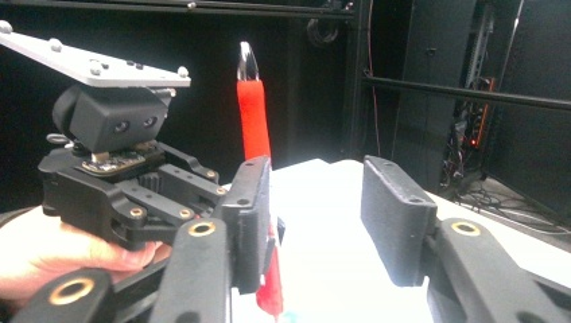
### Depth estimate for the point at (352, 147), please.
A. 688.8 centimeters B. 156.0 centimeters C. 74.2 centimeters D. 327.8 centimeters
B. 156.0 centimeters

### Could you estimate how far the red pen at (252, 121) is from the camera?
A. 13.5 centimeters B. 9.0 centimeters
A. 13.5 centimeters

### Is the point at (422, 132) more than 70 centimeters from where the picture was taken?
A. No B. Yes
B. Yes

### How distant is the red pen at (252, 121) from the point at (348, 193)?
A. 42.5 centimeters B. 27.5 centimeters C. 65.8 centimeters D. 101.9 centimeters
A. 42.5 centimeters

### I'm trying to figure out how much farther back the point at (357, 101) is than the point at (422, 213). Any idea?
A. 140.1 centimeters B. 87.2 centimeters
A. 140.1 centimeters

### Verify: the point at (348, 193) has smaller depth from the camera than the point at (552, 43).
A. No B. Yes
B. Yes

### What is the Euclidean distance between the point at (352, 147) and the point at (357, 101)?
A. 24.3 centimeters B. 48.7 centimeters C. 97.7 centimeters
A. 24.3 centimeters

